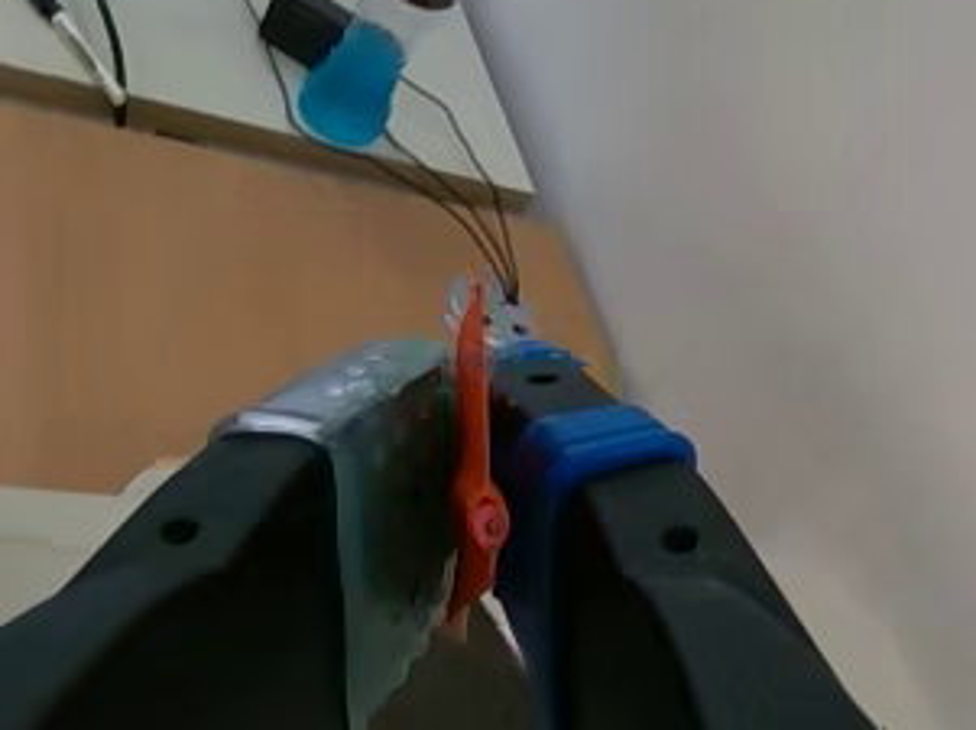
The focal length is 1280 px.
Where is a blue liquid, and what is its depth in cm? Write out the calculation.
Position in the image: (345, 98)
Edges: (333, 140), (372, 23)
Apparent size = sqrt((372 - 333)^2 + (140 - 23)^2) = 123 px
Actual size ≈ 9.2 cm
Distance = focal length * actual size / apparent size = 1280 * 9.2 / 123 = 95.7 cm
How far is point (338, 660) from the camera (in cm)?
10.5
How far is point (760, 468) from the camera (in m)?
0.852
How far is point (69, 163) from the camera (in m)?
0.816
